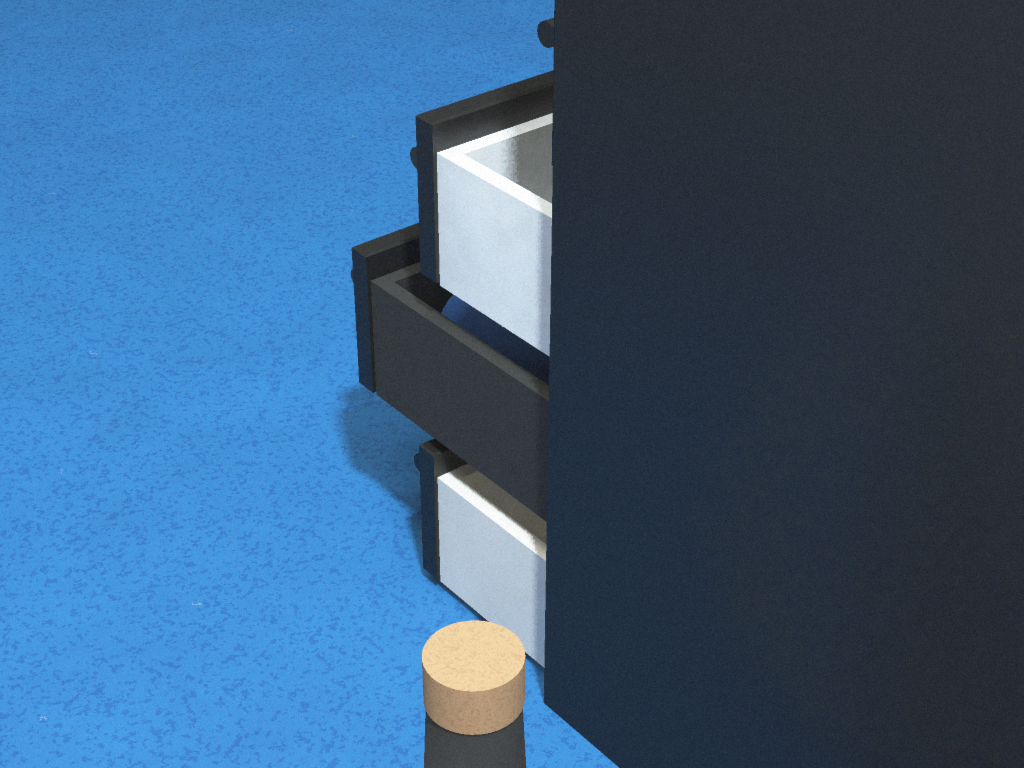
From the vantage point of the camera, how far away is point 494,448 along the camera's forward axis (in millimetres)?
778

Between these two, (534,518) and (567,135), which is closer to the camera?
(567,135)

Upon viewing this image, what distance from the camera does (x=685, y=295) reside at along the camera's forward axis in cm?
61.3

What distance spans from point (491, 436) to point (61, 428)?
33.1 centimetres

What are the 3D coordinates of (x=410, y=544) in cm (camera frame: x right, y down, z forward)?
(-5.4, 8.5, 90.1)

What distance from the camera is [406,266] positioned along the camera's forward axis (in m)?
0.825

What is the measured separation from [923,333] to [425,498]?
36.7 cm

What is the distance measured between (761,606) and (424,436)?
1.231 ft

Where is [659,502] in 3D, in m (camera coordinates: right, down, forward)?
(0.058, 0.047, 0.671)

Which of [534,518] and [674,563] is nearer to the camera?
[674,563]

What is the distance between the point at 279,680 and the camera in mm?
815

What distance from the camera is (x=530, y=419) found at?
746 mm

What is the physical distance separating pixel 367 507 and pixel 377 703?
5.97 inches

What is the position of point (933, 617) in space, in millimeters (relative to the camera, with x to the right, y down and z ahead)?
(141, 78, 569)

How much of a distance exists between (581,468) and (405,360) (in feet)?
0.468

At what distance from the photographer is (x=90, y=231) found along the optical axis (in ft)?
3.906

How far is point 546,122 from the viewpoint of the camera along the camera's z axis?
75.5cm

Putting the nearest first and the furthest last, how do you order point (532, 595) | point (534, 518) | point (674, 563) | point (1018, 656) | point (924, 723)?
point (1018, 656), point (924, 723), point (674, 563), point (532, 595), point (534, 518)

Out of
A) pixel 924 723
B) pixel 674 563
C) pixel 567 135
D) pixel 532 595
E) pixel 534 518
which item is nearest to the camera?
pixel 924 723

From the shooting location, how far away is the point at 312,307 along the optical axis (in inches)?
43.50

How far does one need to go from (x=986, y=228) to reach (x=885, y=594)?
14.9 centimetres

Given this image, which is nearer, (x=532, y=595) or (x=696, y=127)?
(x=696, y=127)

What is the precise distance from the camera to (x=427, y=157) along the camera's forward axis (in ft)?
2.405
